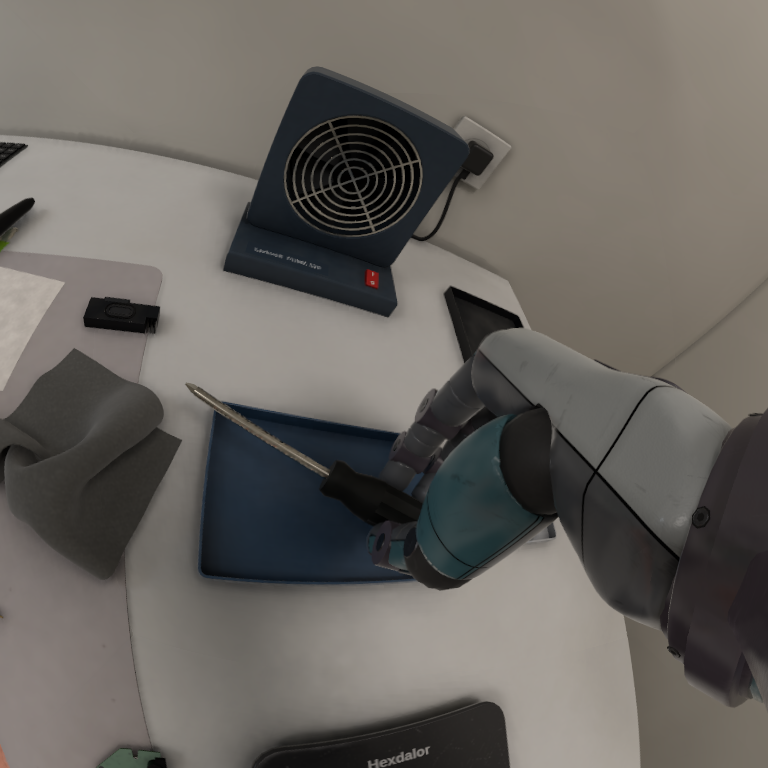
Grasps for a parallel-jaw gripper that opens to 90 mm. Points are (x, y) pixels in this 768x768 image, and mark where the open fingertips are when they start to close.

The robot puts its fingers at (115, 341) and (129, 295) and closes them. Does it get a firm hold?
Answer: Yes

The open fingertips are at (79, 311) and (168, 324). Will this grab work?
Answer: Yes

